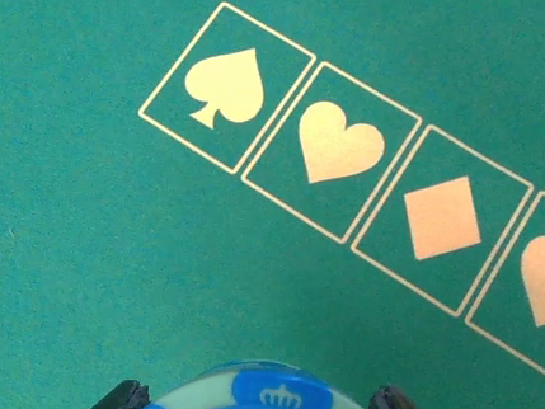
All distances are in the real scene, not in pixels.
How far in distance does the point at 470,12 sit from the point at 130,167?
0.141m

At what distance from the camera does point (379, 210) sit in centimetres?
17.5

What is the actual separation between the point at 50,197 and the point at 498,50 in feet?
0.569

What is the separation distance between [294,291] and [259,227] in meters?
0.025

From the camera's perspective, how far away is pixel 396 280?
170 millimetres

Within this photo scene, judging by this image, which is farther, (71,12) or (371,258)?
(71,12)

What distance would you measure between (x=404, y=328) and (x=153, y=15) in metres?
0.147

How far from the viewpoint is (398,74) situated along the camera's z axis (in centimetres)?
18.8

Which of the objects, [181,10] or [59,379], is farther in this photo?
[181,10]

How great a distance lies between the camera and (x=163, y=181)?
17.6 centimetres

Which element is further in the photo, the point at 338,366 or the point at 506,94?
the point at 506,94

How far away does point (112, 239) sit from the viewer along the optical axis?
17.1 centimetres

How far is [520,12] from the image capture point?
0.643 feet

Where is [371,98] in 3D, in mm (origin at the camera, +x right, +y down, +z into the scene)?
(36, -39, 186)

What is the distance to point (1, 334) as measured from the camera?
16.2 cm

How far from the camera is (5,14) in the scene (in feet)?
0.625

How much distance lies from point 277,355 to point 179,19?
129 mm

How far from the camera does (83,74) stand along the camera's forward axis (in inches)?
7.30

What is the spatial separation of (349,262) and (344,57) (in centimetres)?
7.7

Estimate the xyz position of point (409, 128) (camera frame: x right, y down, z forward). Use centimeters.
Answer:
(4.9, -2.7, 18.3)

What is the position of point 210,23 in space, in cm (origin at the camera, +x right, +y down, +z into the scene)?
(-2.4, -6.8, 19.2)
